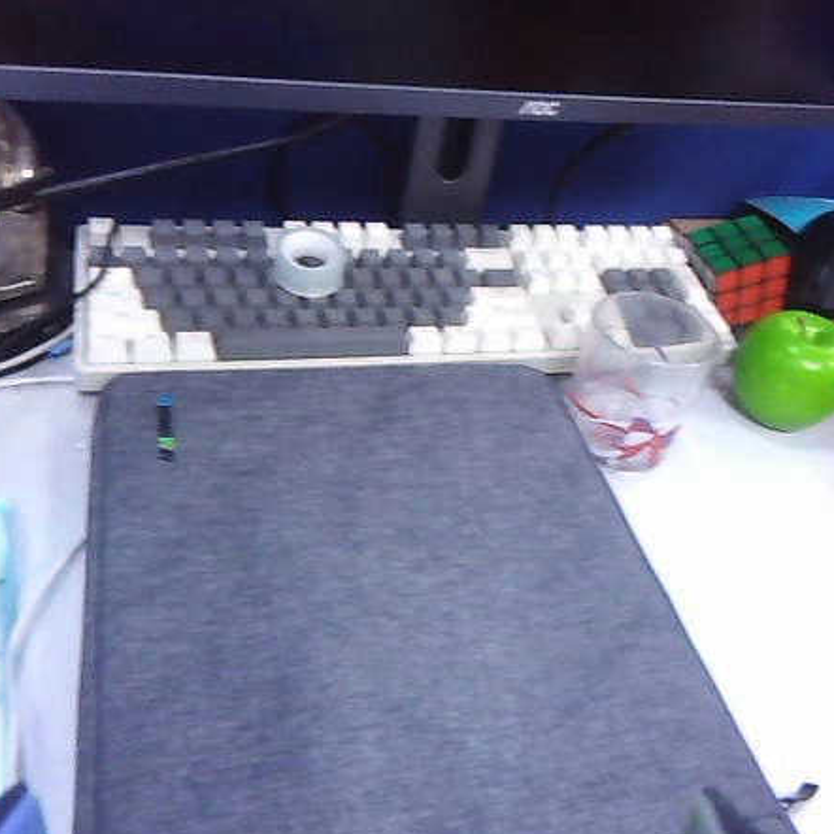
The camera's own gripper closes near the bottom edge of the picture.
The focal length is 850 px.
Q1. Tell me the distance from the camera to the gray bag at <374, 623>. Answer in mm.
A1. The scene depth at the gray bag at <374, 623> is 389 mm.

